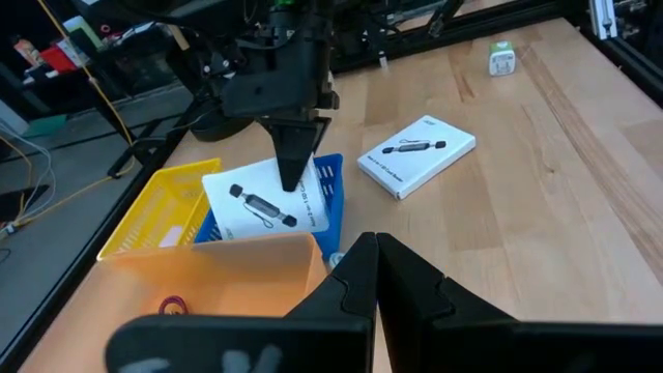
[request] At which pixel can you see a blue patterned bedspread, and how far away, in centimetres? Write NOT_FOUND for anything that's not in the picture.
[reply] NOT_FOUND
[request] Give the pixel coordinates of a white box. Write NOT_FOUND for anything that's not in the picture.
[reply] column 267, row 203
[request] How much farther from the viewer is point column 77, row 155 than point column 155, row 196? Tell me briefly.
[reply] With point column 155, row 196 set to zero depth, point column 77, row 155 sits at 290.2 cm.
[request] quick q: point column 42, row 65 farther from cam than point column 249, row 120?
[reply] yes
